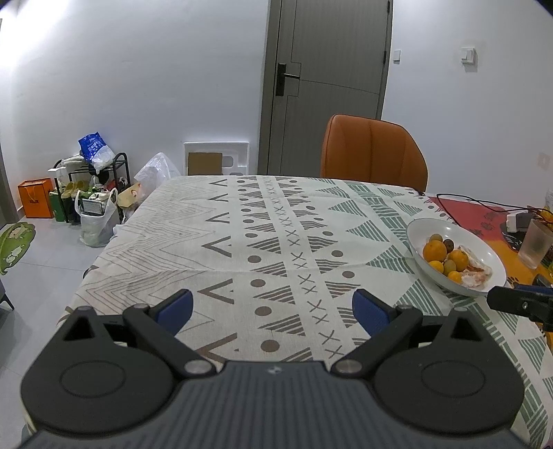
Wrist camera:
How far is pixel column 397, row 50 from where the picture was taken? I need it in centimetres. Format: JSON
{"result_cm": 131}
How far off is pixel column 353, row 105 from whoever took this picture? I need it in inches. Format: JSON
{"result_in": 65}
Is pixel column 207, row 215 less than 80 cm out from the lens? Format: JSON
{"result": true}
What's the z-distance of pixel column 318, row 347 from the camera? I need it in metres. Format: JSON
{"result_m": 0.24}
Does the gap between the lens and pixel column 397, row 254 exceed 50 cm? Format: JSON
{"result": false}
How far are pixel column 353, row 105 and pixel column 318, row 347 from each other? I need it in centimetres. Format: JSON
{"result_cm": 181}
